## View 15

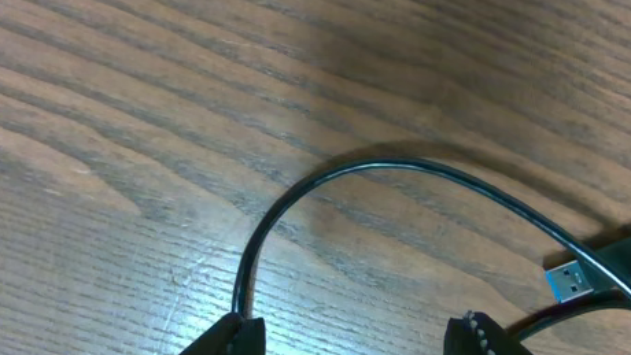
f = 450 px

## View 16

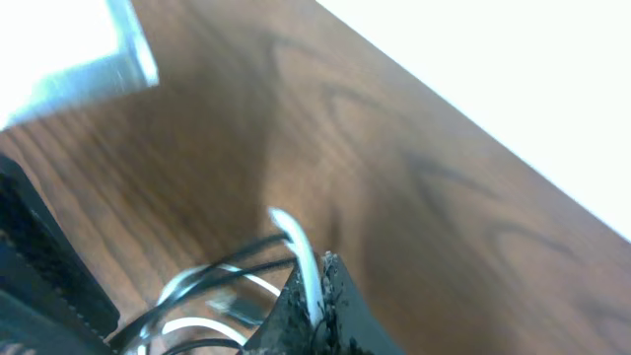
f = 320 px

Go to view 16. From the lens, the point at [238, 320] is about 22 cm away.
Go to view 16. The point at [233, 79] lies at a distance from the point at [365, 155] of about 15 cm.
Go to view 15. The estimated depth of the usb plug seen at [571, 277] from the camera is 16 cm.
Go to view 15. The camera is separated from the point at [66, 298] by 17 cm.
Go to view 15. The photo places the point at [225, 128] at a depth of 16 cm.
